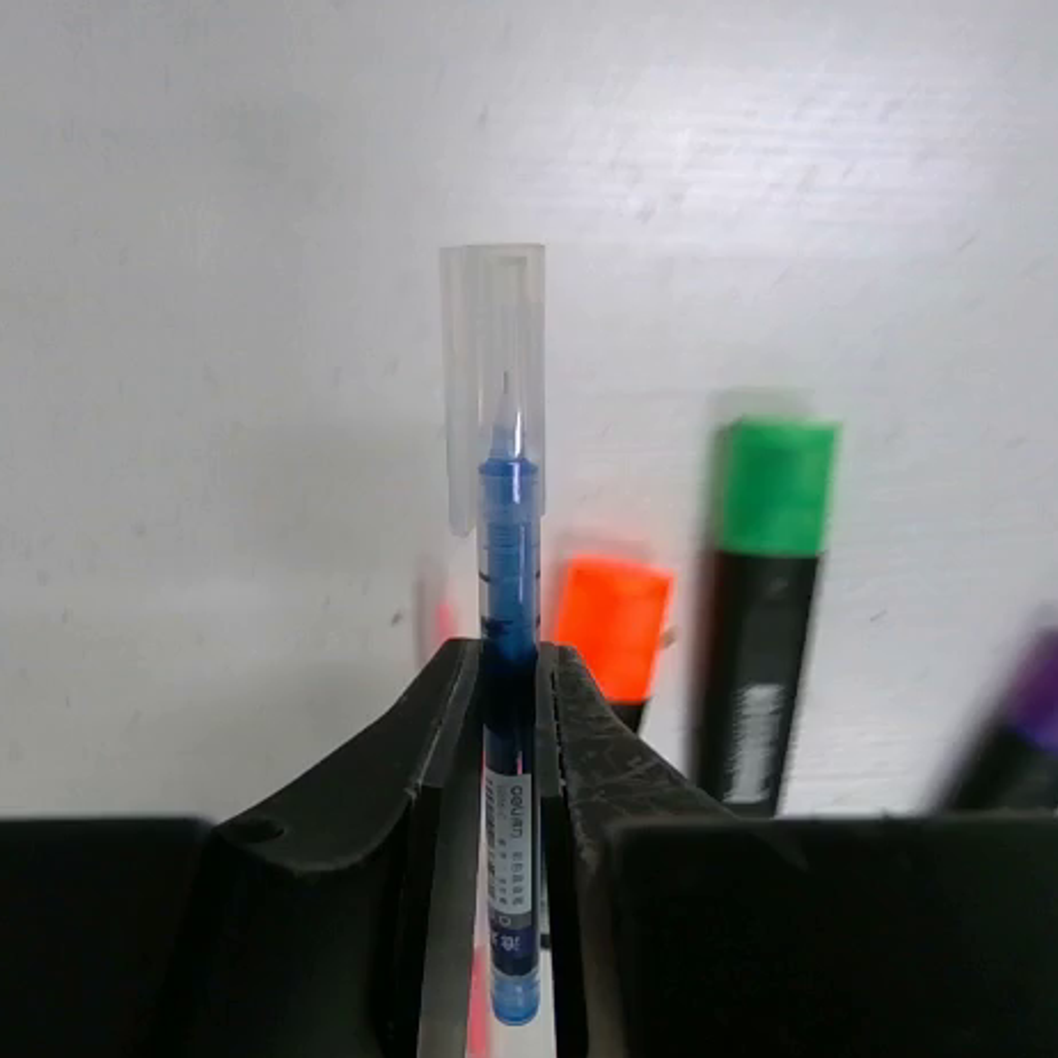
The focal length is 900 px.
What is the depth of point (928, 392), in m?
0.234
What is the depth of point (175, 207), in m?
0.209
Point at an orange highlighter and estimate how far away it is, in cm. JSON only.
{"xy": [614, 601], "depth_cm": 22.2}
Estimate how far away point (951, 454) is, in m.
0.237
